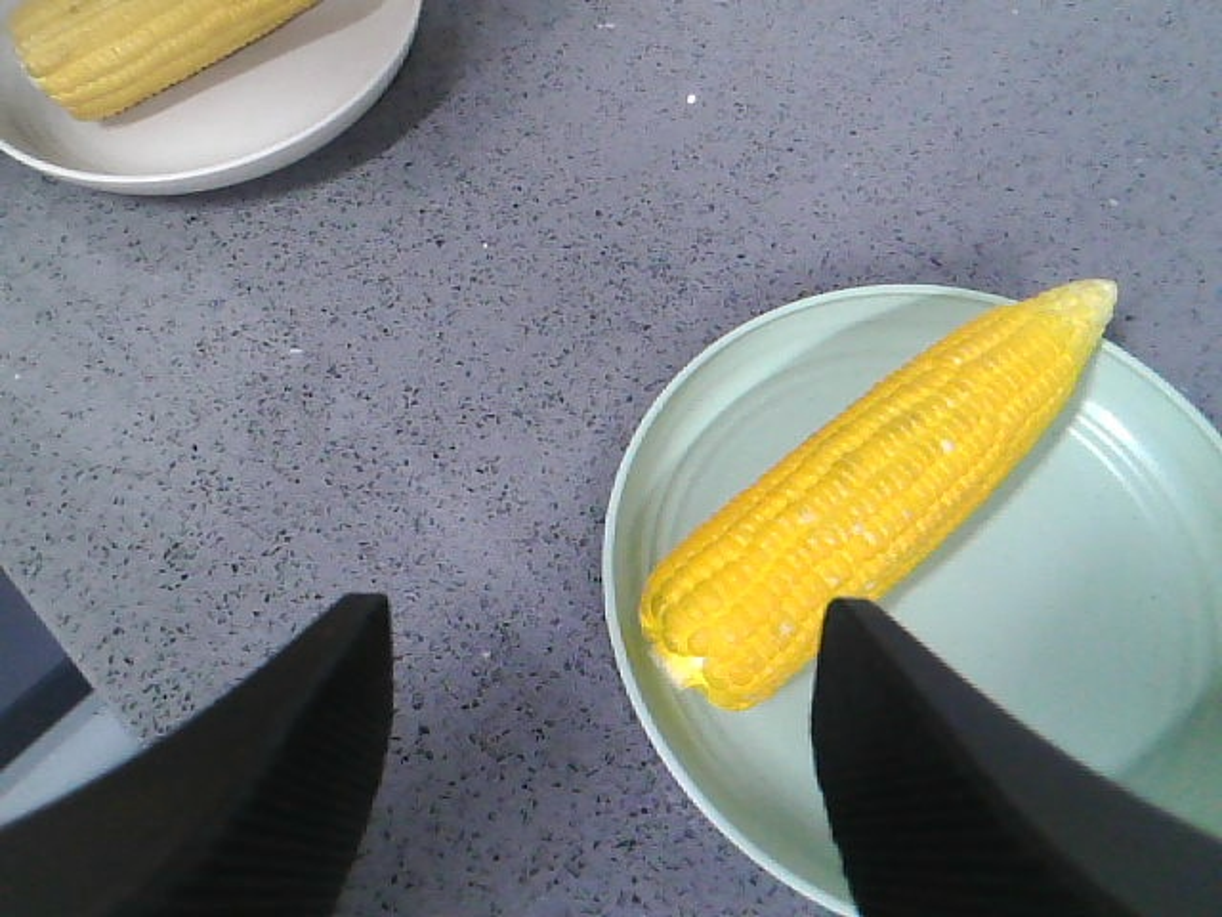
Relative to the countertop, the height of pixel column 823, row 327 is 0.02m.
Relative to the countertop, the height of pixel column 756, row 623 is 0.05m.
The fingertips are 0.17m off the countertop.
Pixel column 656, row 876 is 0.00m above the countertop.
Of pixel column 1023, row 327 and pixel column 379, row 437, pixel column 1023, row 327 is higher.
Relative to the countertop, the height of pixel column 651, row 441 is 0.03m.
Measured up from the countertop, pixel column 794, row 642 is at 0.04m.
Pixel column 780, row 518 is 0.05m above the countertop.
